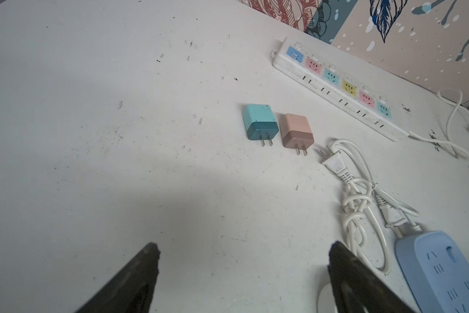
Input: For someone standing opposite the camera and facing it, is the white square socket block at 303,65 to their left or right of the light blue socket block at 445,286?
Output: right
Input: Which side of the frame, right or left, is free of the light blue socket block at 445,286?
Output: left
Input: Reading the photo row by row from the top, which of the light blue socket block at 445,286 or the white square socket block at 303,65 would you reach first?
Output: the white square socket block
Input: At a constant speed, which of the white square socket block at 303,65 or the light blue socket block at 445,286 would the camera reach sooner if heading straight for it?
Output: the light blue socket block
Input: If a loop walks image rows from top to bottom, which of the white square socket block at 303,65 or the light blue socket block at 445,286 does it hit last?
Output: the light blue socket block
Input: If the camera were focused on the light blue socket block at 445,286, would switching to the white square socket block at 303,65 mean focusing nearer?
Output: no
